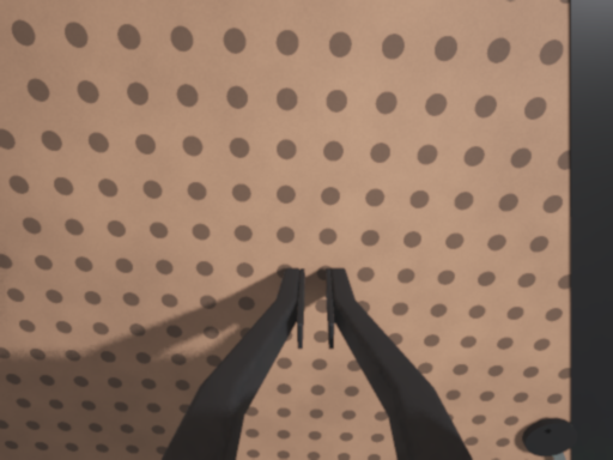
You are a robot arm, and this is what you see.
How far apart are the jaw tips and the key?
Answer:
164 mm.
